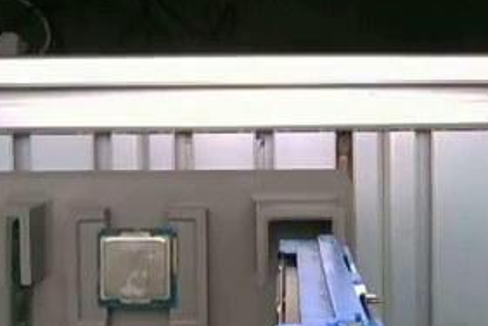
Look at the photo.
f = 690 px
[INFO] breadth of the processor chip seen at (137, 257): 35 mm
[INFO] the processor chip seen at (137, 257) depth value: 319 mm
